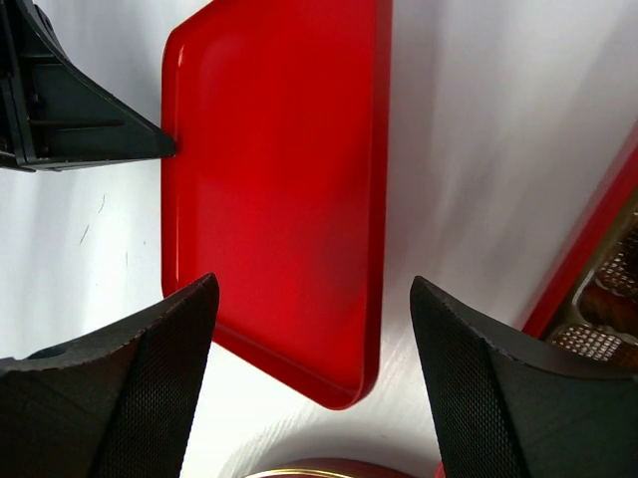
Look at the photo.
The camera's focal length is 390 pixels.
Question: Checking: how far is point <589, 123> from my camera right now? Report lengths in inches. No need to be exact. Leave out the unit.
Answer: 6

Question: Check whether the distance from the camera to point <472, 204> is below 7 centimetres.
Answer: Nope

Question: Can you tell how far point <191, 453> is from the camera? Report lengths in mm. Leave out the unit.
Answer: 293

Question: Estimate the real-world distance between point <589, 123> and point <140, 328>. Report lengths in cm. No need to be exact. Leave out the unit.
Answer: 17

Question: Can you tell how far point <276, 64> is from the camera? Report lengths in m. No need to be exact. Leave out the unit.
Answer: 0.21

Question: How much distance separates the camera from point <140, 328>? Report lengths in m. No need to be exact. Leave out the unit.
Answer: 0.09

